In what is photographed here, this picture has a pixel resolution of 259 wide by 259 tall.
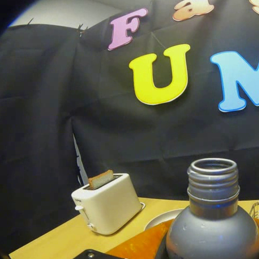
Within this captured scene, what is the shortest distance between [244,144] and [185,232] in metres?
0.568

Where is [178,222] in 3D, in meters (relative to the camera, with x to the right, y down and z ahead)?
(0.025, 0.066, 0.094)

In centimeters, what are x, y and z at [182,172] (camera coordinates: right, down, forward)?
(21.2, 19.9, 66.8)

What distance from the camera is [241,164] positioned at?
0.518 m

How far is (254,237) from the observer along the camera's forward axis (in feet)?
0.208

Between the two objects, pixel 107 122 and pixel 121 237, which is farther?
pixel 107 122

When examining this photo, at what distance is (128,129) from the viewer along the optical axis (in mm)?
849

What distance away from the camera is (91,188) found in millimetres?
535

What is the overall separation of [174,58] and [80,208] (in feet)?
2.405

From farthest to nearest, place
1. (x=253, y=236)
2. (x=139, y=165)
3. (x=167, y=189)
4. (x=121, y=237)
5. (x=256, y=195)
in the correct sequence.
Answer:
1. (x=139, y=165)
2. (x=167, y=189)
3. (x=256, y=195)
4. (x=121, y=237)
5. (x=253, y=236)

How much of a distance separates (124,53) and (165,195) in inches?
33.86

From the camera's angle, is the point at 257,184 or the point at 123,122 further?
the point at 123,122

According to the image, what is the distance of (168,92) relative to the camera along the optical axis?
718 millimetres

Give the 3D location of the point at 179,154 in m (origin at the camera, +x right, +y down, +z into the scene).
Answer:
(0.201, 0.113, 0.677)

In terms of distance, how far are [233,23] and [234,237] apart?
85.0 cm

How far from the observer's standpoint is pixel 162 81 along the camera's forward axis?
0.736 m

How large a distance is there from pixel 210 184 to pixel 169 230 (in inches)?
2.07

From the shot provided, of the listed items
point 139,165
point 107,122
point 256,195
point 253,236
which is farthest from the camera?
point 107,122

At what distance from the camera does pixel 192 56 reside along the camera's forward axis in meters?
0.654

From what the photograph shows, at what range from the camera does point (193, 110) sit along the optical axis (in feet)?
2.104

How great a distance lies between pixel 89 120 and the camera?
1050 mm

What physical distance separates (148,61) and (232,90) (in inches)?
17.39
